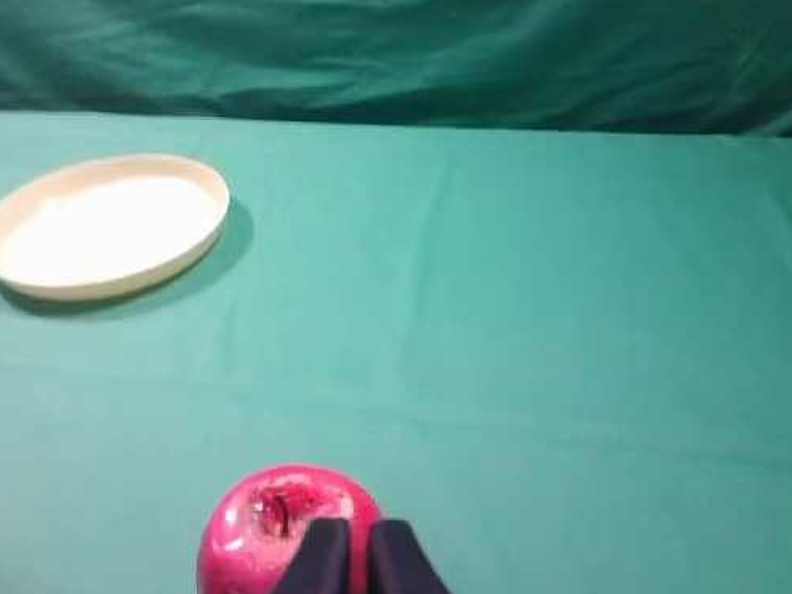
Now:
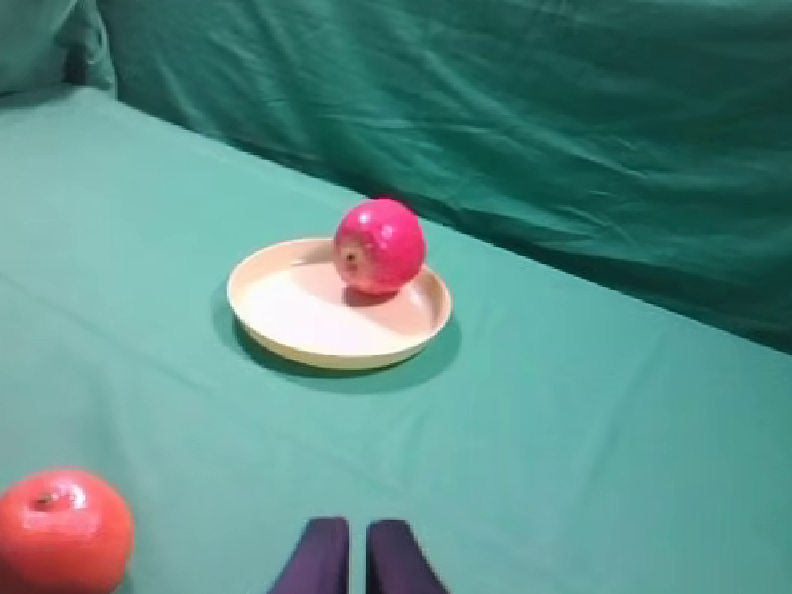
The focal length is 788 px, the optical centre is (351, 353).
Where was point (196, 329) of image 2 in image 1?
out of view
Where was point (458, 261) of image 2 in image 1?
[230, 148]
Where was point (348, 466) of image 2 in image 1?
[164, 383]
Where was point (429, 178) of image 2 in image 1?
[173, 75]
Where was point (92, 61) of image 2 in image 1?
out of view
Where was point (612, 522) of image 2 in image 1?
[446, 339]
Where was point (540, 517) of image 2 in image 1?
[375, 360]
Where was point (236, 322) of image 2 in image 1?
out of view
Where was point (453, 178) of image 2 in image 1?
[197, 66]
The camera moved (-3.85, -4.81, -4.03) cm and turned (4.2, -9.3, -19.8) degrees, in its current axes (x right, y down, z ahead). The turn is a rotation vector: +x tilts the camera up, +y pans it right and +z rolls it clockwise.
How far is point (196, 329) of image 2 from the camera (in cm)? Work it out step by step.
In image 1: out of view, so can't triangulate
Estimated depth ~ 63.0 cm
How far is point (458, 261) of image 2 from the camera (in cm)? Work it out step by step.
In image 1: (230, 148)
Lens distortion: small
With the camera's turn undone = (230, 148) rotated by (-4.2, 9.3, 19.8) degrees = (422, 202)
Parallax in y = 202 - 261 = -59 px
Pixels from centre = 202 - 353 = -151 px
Depth = (focal length * move down - pixels from centre * move ahead) / parallax = (788 * (-4.81) - (-151) * (-4.03)) / (-59) = (-3790.28 - 608.53) / (-59) = -4398.81 / (-59) = 74.6 cm
